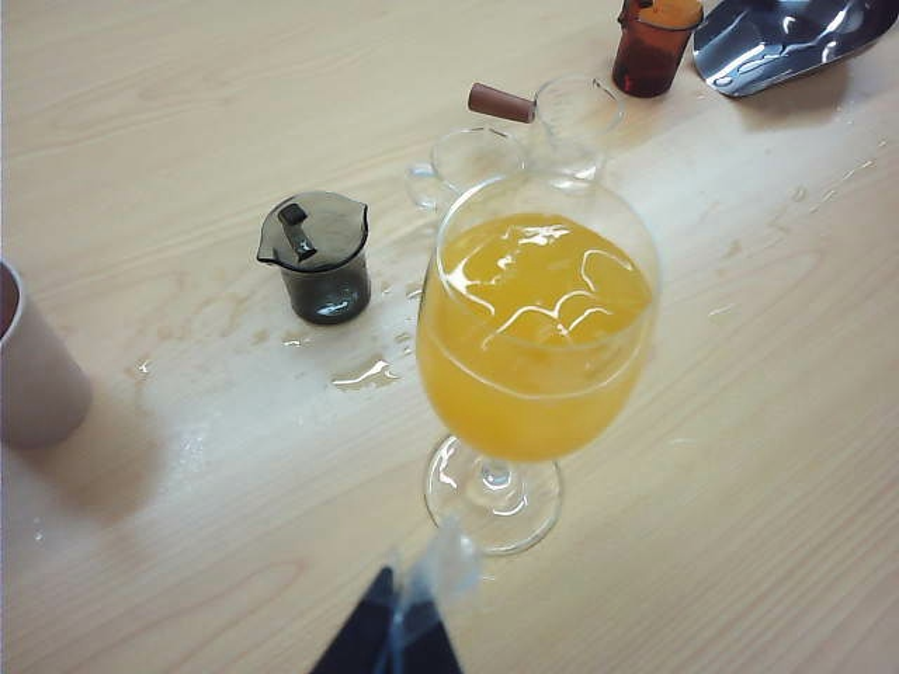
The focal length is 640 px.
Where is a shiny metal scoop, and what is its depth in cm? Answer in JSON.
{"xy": [753, 45], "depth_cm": 54.2}
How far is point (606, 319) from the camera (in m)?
0.18
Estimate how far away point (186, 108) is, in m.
0.50
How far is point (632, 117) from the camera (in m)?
0.51
